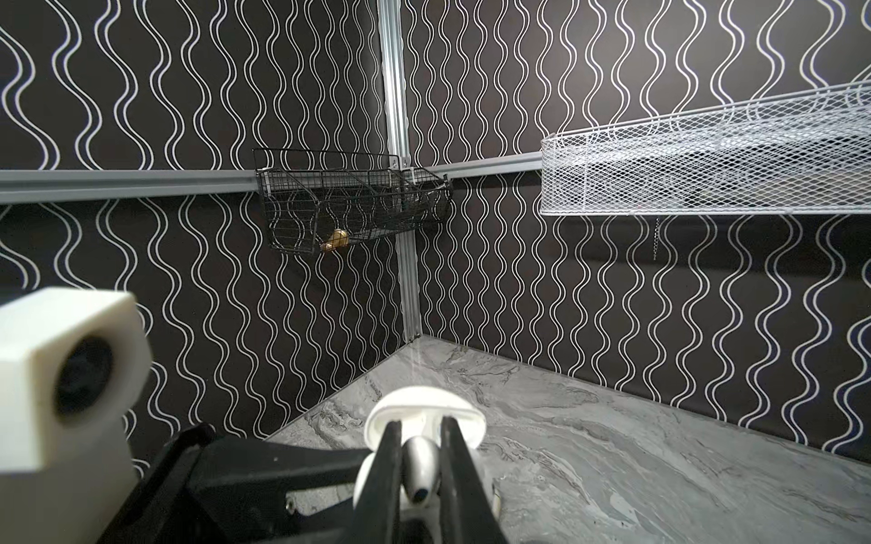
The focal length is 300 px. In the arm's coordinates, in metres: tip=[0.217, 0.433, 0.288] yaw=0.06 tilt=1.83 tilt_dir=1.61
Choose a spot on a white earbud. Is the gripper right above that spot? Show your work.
White earbud: pixel (420, 466)
Where the gripper would land: (416, 442)
Gap right in the picture ≈ 0.002 m
Gap up in the picture ≈ -0.008 m
Picture right, in the arm's axes = (cos(yaw), sin(yaw)) = (cos(0.06), sin(0.06)) = (0.998, 0.060)
Picture up, in the arm's axes = (-sin(yaw), cos(yaw)) = (-0.060, 0.998)
Move = gap right * picture right + gap up * picture up = 0.002 * (0.998, 0.060) + (-0.008) * (-0.060, 0.998) = (0.002, -0.008) m
Target = tip + move = (0.217, 0.433) + (0.002, -0.008) = (0.219, 0.425) m
Distance to move = sqrt(0.002^2 + (-0.008)^2) = 0.008 m
Lined up (within 0.02 m)? 0.008 < 0.02, so yes
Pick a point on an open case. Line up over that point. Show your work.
Open case: pixel (424, 414)
Where the gripper would land: (416, 442)
Gap right in the picture ≈ 0.003 m
Gap up in the picture ≈ 0.019 m
Picture right, in the arm's axes = (cos(yaw), sin(yaw)) = (cos(0.06), sin(0.06)) = (0.998, 0.060)
Picture up, in the arm's axes = (-sin(yaw), cos(yaw)) = (-0.060, 0.998)
Move = gap right * picture right + gap up * picture up = 0.003 * (0.998, 0.060) + 0.019 * (-0.060, 0.998) = (0.002, 0.019) m
Target = tip + move = (0.217, 0.433) + (0.002, 0.019) = (0.219, 0.452) m
Distance to move = sqrt(0.002^2 + 0.019^2) = 0.019 m
Lined up already (within 0.02 m)? 0.019 < 0.02, so yes
